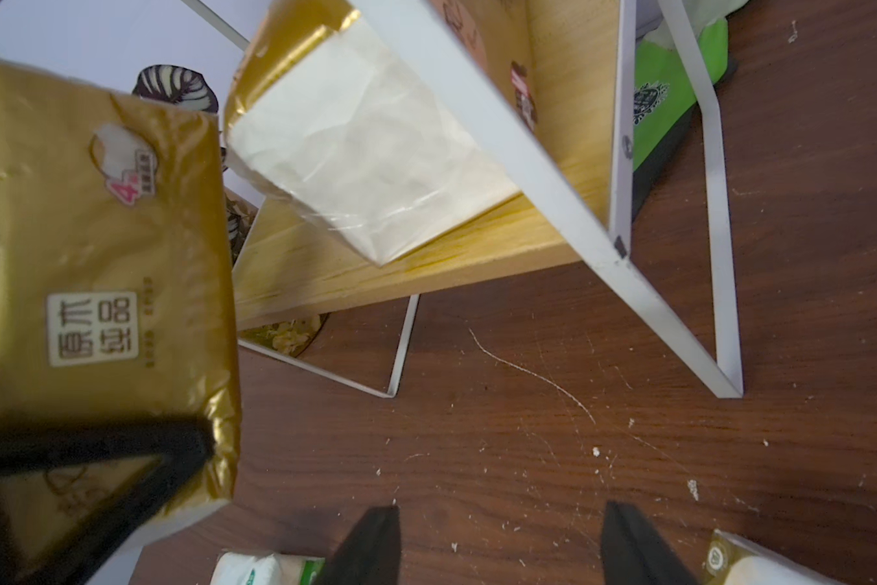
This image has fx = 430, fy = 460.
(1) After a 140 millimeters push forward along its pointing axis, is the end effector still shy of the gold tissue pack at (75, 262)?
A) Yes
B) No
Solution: B
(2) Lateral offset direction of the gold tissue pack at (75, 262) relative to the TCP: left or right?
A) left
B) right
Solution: A
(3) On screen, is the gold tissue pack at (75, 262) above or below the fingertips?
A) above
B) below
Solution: A
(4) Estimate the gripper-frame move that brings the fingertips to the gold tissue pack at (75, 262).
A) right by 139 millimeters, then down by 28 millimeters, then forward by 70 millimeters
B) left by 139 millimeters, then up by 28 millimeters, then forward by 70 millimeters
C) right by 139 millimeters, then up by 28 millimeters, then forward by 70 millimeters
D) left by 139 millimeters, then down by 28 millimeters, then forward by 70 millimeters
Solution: B
